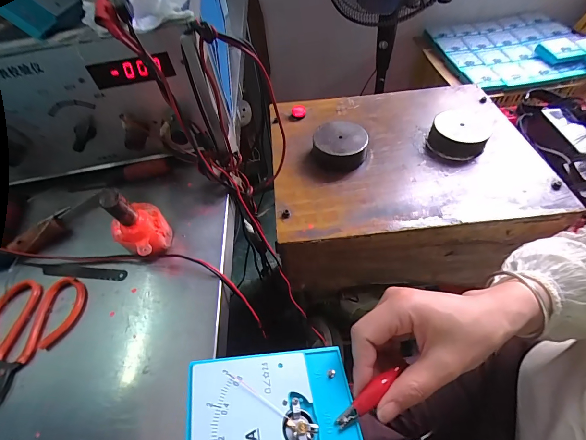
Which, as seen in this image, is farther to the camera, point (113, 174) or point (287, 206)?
point (287, 206)

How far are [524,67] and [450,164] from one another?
85.1 centimetres

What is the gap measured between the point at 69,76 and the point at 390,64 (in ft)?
3.797

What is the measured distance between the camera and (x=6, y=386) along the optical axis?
9.98 inches

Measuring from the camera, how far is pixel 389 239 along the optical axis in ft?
1.513

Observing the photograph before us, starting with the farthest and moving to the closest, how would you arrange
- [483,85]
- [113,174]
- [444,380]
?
1. [483,85]
2. [113,174]
3. [444,380]

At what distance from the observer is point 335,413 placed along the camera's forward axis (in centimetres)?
21.5

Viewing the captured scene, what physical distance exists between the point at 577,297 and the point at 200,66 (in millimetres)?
389

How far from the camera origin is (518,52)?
3.602 feet

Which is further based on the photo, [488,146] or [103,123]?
[488,146]

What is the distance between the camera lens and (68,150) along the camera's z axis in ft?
1.206

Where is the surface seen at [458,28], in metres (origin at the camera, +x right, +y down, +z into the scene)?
(0.648, -0.748, 1.205)

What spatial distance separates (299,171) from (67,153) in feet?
1.081

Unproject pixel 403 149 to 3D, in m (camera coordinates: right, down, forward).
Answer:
(0.198, -0.126, 0.552)

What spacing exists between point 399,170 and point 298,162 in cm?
17.4

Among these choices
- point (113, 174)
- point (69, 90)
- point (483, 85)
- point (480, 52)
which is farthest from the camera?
point (480, 52)

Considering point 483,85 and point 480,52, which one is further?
point 480,52

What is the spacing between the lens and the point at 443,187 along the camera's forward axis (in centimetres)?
49.2

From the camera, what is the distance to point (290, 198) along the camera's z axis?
19.50 inches

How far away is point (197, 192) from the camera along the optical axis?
0.426m

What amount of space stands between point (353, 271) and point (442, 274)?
176mm

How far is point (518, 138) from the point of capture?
55.2 centimetres

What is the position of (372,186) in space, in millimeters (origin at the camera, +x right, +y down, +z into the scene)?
(130, -55, 501)
